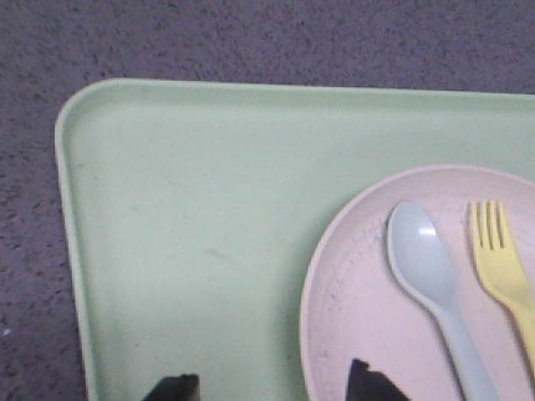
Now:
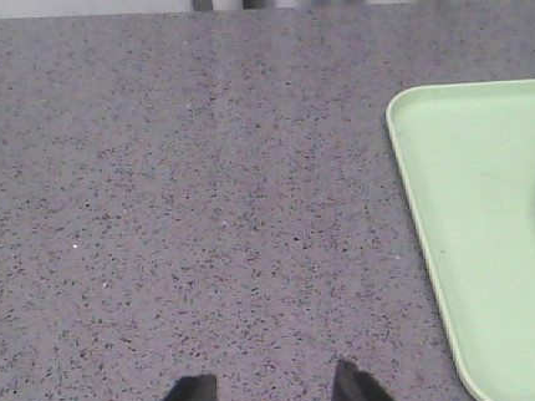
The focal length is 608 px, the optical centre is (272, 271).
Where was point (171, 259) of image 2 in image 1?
out of view
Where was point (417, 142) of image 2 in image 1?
[110, 183]
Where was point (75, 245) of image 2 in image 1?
out of view
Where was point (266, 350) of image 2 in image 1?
out of view
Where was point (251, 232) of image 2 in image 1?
out of view
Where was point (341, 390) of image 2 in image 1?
on the gripper
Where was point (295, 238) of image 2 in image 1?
out of view
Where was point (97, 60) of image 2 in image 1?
out of view
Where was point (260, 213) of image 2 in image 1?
out of view
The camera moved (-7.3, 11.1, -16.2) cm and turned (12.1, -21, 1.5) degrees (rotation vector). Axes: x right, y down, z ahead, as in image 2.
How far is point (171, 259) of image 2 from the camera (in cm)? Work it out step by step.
Same point in image 1: out of view, so can't triangulate
Depth by eye ≈ 37.6 cm
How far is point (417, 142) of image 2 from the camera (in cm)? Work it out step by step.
Same point in image 1: (110, 183)
Lens distortion: small
Without the rotation = (110, 183) rotated by (-12.1, 21, -1.5) degrees = (337, 315)
Shift in y = 315 - 142 = 173 px
Pixels from centre = 315 - 271 = 44 px
Depth = (focal length * move down - pixels from centre * move ahead) / shift = (608 * 11.1 - 44 * (-16.2)) / 173 = (6748.8 - (-712.8)) / 173 = 7461.6 / 173 = 43.1 cm
